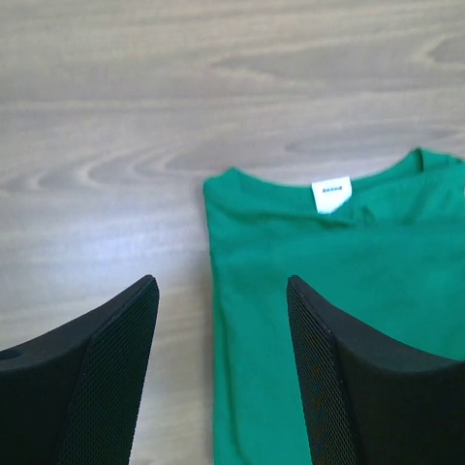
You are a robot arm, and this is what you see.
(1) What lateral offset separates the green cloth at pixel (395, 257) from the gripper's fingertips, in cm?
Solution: right: 12.8
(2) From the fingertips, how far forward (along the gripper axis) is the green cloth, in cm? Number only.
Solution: 8.9
